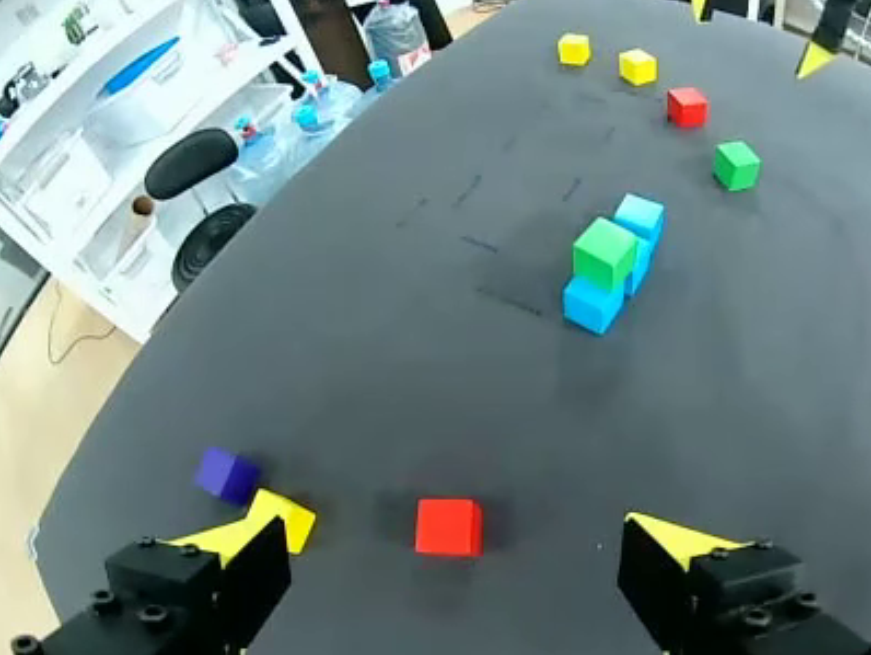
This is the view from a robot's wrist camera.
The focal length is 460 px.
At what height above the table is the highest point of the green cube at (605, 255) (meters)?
About 0.059 m
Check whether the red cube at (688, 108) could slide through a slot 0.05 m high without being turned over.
Yes
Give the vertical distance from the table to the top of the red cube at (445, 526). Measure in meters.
About 0.030 m
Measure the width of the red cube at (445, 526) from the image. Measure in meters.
About 0.034 m
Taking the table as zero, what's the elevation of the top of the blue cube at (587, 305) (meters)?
About 0.030 m
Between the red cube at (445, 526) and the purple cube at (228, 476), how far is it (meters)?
About 0.154 m
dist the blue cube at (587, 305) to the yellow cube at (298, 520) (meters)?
About 0.228 m
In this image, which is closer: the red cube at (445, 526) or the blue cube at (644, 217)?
The red cube
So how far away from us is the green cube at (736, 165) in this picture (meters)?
About 0.304 m
